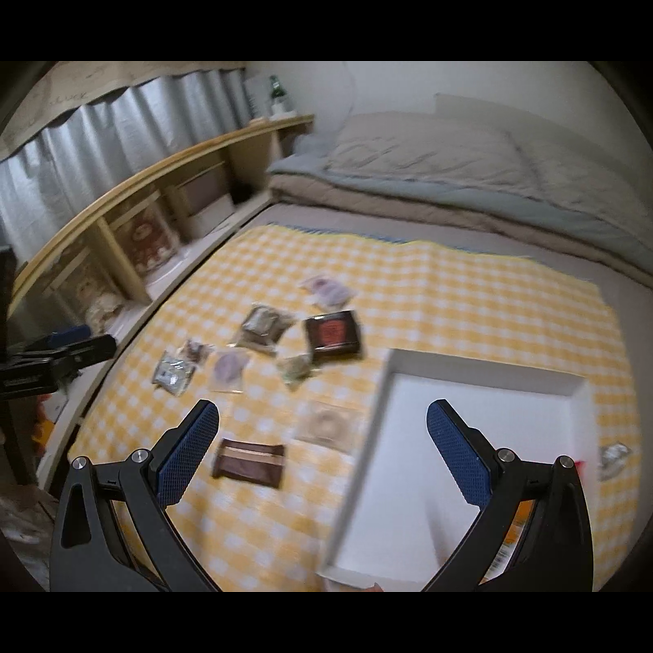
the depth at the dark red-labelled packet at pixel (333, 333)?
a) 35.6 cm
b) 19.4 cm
a
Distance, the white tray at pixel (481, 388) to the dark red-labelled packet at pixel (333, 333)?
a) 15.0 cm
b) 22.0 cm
b
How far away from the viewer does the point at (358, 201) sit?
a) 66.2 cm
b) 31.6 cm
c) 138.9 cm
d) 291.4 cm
a
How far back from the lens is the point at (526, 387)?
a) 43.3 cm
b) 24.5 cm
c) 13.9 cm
b
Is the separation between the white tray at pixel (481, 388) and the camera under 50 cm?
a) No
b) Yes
b
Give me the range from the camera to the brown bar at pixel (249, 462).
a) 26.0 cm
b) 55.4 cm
a
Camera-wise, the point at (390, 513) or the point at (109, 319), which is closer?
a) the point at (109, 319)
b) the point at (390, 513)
b
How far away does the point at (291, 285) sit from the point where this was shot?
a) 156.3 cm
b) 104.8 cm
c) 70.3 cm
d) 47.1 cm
d
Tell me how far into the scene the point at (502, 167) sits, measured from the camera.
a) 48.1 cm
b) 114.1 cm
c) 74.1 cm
a
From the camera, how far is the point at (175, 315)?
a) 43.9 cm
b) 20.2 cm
a
